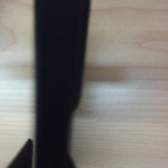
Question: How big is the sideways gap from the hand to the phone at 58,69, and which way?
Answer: 0.7 cm right.

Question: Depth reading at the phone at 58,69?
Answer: 11.9 cm.

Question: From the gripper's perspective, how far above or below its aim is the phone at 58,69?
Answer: 2.8 cm up.

